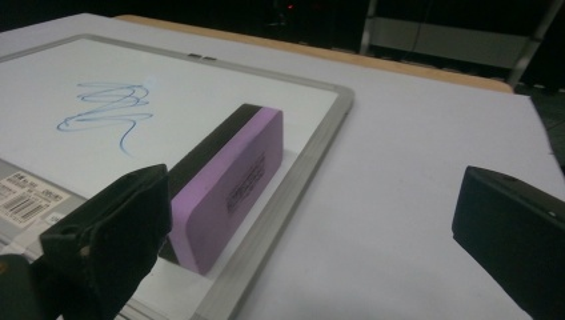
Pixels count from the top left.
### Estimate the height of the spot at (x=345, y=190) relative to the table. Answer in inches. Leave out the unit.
0.0

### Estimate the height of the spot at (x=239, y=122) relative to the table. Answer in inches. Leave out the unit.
2.1

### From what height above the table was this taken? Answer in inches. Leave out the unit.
6.2

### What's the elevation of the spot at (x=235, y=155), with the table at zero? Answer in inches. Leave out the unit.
2.1

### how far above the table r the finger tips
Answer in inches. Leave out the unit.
3.2

